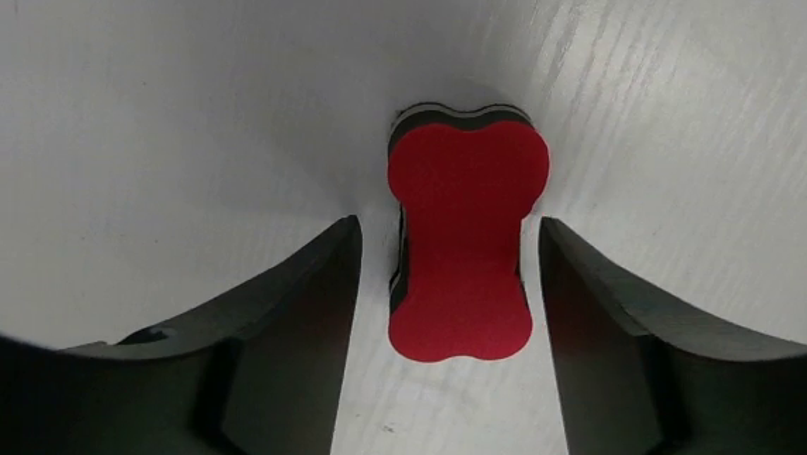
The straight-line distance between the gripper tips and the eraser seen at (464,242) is 9 mm.
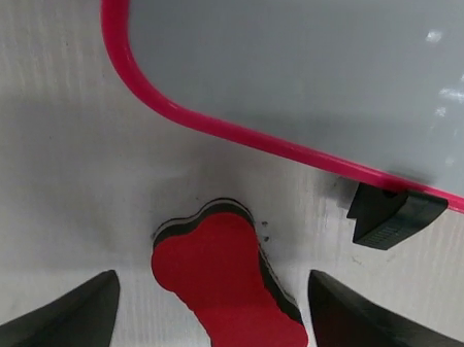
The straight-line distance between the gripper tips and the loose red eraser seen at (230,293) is 8 mm.
